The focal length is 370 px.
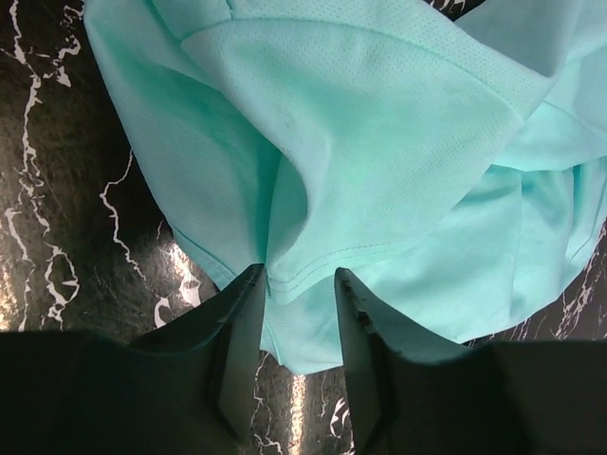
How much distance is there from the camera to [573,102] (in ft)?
0.885

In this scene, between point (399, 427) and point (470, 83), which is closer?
point (399, 427)

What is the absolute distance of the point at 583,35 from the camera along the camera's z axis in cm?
23.3

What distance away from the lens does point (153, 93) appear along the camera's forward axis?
0.435 ft

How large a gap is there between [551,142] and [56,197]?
0.305m

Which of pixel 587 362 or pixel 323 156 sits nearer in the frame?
pixel 587 362

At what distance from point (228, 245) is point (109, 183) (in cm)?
5.6

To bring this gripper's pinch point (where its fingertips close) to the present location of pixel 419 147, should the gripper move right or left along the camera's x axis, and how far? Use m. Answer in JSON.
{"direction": "right", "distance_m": 0.051}

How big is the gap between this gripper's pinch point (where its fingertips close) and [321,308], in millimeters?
64

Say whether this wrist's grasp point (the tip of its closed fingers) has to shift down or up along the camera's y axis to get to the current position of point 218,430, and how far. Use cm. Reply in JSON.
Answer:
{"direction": "down", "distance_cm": 2.3}

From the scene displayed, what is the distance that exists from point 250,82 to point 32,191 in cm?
9.9

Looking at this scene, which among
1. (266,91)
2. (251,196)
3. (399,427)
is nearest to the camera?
(399,427)

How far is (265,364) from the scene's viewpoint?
229mm

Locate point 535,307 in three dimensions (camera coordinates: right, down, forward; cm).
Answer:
(19.2, 6.4, 30.5)

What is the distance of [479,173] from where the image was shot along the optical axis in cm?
16.9

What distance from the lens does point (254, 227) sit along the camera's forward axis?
0.168 m

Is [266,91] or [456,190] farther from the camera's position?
[456,190]

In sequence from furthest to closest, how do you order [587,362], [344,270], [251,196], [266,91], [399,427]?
1. [251,196]
2. [344,270]
3. [266,91]
4. [399,427]
5. [587,362]

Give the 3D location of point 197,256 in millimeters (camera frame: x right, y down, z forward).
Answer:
(-48, 11, 165)

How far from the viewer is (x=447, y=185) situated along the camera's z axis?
172 mm

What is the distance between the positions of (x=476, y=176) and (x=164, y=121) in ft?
0.448

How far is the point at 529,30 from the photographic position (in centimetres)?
16.9

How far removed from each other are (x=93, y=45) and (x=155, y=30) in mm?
22

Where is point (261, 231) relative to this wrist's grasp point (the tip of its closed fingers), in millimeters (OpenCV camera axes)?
(-18, -19, 21)

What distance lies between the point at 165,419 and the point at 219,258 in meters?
0.114

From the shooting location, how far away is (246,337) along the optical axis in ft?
0.352

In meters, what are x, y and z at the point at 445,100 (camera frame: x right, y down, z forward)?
(0.054, -0.051, 0.142)
